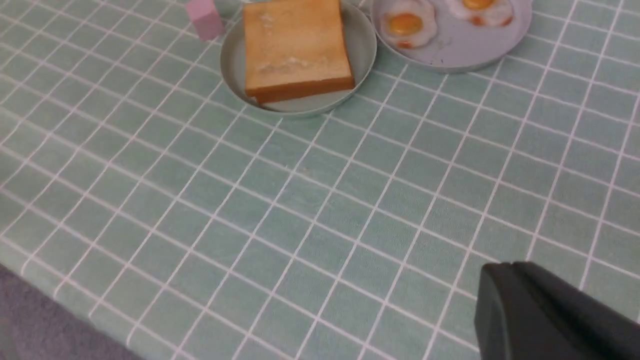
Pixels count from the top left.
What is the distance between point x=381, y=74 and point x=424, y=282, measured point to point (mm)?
The distance of point x=381, y=74 from point x=424, y=282 is about 251 mm.
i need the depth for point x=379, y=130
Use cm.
Looking through the camera, point x=379, y=130 is about 49.4 cm away.
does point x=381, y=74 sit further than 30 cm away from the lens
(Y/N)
Y
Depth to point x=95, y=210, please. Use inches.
Point x=95, y=210 appears at a camera distance of 18.9 in.
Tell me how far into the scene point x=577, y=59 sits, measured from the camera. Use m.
Point x=577, y=59 appears at a camera distance of 0.512 m.
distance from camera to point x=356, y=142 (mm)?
The range from the camera to point x=356, y=142 is 490 mm.
